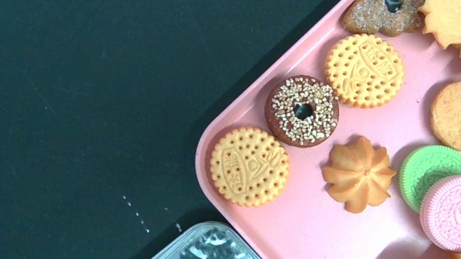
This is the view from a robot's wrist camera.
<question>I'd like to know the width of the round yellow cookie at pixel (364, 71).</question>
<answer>approximately 4.7 cm</answer>
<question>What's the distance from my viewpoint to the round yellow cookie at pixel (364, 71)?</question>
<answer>approximately 18.6 cm</answer>
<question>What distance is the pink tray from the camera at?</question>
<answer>approximately 18.6 cm</answer>
